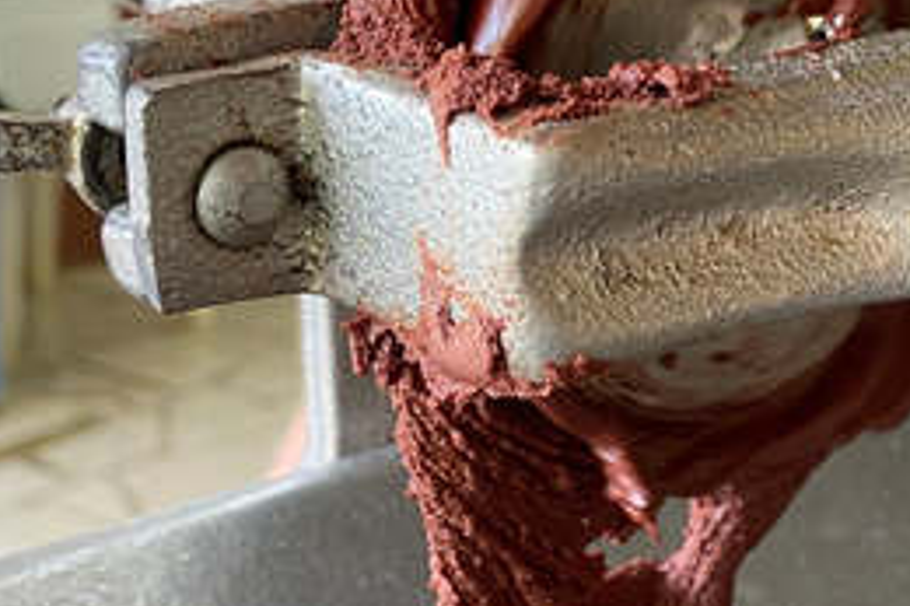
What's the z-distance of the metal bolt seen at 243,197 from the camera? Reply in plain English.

The depth of the metal bolt seen at 243,197 is 30.8 centimetres.

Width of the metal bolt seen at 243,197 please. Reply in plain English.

The metal bolt seen at 243,197 measures 1.3 centimetres across.

